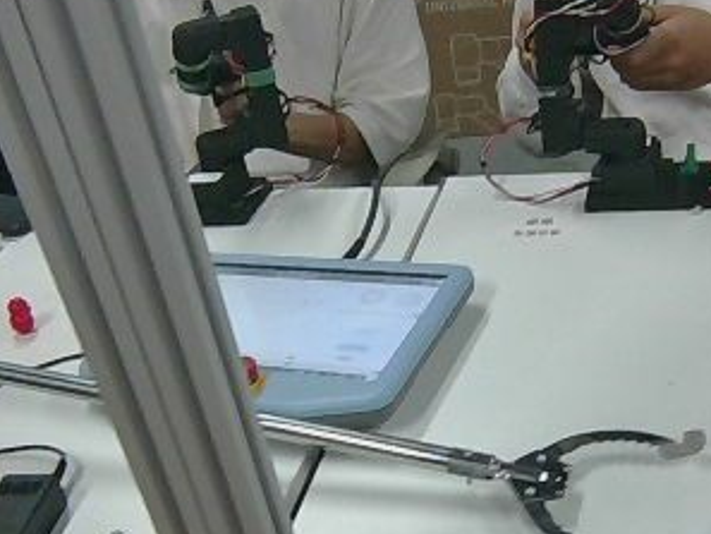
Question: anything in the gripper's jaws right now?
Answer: Nothing, the claw is empty

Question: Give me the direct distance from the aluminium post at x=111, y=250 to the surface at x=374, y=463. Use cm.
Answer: 41.4 centimeters

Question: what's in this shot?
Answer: Two people in white tops handle small black robot arms at white tables, with a blue-grey framed screen device, a metal-shafted grabber tool and a metal post in front.

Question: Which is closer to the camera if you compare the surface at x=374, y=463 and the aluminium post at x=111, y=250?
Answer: the aluminium post at x=111, y=250

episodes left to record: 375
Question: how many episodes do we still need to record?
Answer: 375 episodes

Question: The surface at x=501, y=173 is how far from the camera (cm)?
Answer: 121.0 centimeters

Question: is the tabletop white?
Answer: Yes, the tabletop is white.

